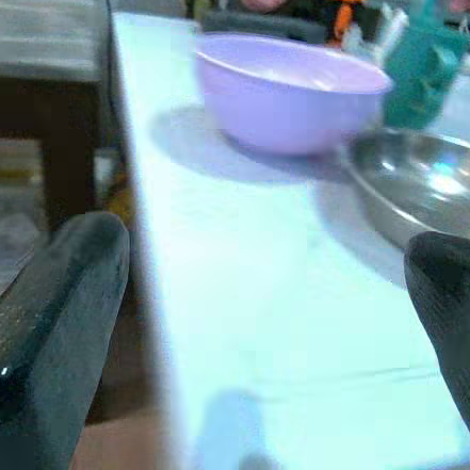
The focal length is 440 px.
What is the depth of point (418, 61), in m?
0.359
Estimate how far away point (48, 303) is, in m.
0.064
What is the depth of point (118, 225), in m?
0.095
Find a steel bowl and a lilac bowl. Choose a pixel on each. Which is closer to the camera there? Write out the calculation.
Steel bowl: pixel (422, 182), depth ≈ 30.9 cm
Lilac bowl: pixel (287, 97), depth ≈ 25.8 cm
Comparison: 25.8 < 30.9
Answer: lilac bowl
